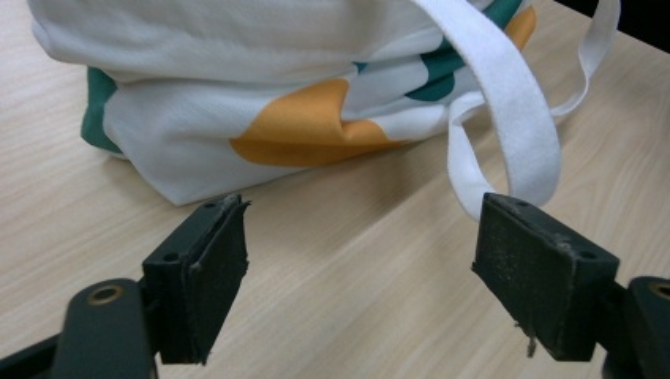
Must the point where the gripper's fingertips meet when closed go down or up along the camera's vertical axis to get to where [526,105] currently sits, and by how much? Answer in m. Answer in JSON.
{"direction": "up", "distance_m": 0.032}

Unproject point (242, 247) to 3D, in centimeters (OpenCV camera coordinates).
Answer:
(-2.6, 1.6, 9.7)

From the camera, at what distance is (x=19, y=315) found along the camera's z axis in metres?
0.144

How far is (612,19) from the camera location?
0.257 metres

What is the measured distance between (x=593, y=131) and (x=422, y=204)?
19.4 cm

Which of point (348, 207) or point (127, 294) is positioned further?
point (348, 207)

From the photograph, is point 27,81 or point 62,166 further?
point 27,81

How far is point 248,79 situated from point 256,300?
10.1 centimetres

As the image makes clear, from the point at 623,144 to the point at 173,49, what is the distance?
0.345 meters

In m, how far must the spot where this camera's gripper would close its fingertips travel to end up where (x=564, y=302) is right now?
0.060

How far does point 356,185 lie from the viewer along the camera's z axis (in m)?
0.217

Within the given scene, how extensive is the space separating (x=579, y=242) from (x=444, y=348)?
11.3 centimetres

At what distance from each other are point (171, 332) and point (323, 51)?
0.405 feet

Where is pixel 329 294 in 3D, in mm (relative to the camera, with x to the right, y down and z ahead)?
(-3, 52, 171)

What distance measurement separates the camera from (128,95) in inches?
6.04

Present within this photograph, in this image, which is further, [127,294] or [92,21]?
[92,21]

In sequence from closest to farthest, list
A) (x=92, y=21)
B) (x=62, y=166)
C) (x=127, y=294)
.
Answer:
1. (x=127, y=294)
2. (x=92, y=21)
3. (x=62, y=166)

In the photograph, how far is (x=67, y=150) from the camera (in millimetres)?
202

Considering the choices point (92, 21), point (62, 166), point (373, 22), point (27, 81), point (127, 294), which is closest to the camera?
point (127, 294)

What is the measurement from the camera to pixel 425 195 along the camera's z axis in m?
0.221

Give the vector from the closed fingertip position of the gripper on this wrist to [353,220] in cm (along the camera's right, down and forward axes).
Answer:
(0.1, 1.0, 8.6)

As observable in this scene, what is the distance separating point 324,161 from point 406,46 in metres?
0.080

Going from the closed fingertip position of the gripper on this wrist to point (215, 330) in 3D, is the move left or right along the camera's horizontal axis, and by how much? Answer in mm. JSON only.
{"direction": "left", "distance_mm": 37}

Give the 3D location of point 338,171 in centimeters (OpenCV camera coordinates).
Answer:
(0.2, -1.2, 22.2)

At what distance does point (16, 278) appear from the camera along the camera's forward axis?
15.3 centimetres

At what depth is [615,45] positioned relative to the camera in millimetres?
411

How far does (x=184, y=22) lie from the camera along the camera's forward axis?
0.414 ft
